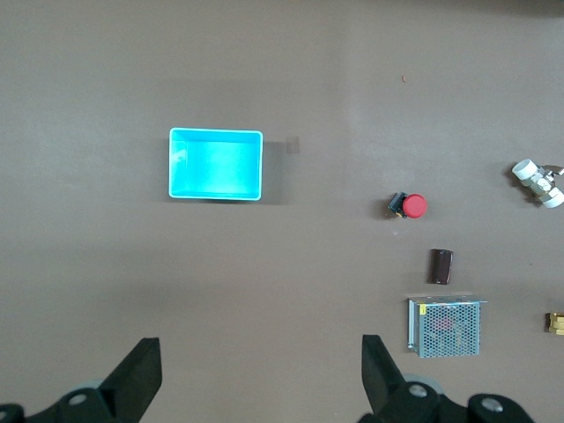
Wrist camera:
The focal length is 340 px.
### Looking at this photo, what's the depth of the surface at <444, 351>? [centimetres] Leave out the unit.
61.8

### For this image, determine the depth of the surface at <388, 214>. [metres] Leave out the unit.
0.625

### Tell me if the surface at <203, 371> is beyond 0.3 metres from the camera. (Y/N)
Y.

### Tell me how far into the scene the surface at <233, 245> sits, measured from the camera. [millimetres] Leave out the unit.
619

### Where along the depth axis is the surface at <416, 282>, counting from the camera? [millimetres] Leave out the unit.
638

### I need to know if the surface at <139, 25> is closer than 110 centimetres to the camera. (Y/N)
Y.

